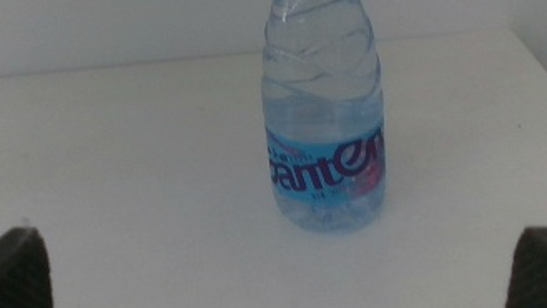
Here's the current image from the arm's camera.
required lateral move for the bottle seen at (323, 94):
right
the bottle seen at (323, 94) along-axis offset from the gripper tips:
24.8 centimeters
